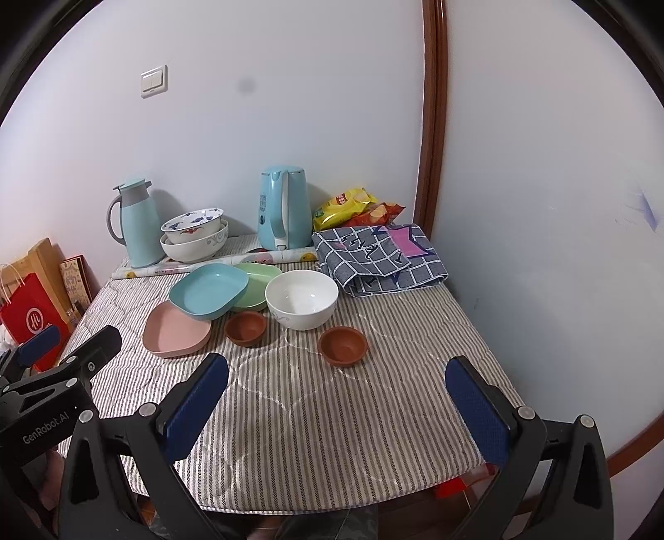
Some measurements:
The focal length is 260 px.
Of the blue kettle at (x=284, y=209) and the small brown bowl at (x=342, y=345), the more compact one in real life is the small brown bowl.
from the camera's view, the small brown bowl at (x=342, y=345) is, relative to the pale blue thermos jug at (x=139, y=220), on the right.
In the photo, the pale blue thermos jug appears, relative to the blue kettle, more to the left.
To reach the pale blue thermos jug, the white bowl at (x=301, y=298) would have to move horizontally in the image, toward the left.
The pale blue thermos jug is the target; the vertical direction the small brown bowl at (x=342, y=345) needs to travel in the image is up.
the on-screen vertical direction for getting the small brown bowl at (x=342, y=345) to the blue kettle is up
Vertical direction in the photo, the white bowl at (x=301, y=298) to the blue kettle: up.
